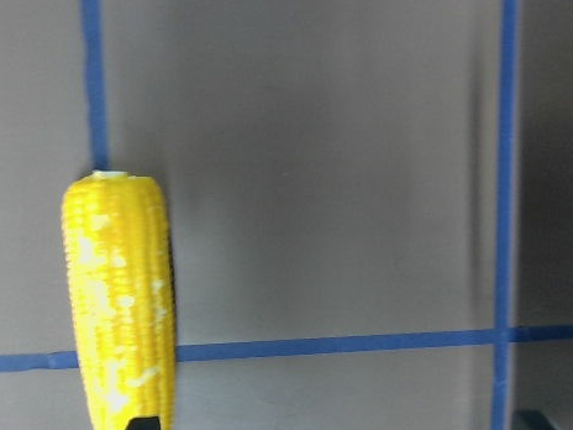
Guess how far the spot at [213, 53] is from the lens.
approximately 317 mm
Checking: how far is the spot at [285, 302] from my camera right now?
approximately 342 mm
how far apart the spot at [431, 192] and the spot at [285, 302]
approximately 111 mm
